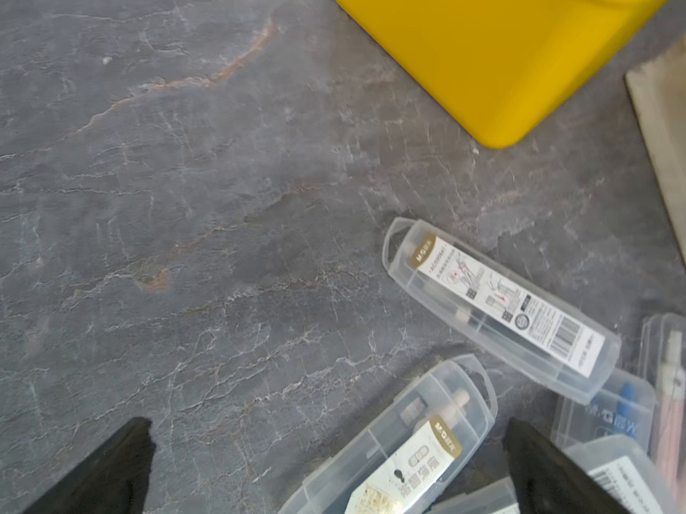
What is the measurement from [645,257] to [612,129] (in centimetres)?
9.3

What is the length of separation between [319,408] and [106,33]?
0.316 m

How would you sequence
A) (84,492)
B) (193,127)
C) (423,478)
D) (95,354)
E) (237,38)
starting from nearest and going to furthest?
(84,492)
(423,478)
(95,354)
(193,127)
(237,38)

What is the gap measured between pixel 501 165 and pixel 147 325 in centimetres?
26.1

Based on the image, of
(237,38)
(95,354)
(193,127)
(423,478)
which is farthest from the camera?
(237,38)

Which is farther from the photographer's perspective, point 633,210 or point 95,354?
point 633,210

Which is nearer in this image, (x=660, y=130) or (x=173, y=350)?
(x=173, y=350)

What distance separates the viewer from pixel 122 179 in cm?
23.9

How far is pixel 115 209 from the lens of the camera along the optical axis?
9.19 inches

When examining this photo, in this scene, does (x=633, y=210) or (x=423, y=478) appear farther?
(x=633, y=210)

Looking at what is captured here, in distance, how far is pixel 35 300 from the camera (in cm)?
21.6

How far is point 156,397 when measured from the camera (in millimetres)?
207

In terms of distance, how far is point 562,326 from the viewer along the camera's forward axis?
19.9 cm

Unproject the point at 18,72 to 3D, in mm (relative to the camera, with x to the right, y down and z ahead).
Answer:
(-254, -135, 256)

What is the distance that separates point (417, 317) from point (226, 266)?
12.7cm

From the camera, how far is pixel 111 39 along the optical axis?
26.7 cm

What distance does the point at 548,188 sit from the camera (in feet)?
0.834

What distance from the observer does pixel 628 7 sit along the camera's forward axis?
0.485ft

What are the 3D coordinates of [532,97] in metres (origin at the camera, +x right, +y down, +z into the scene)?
(0.110, -0.088, 0.206)

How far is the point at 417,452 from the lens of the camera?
19.1 cm

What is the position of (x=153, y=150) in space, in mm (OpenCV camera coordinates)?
(-138, -73, 245)

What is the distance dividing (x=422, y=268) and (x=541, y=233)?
9.5cm

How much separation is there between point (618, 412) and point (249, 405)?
206 millimetres
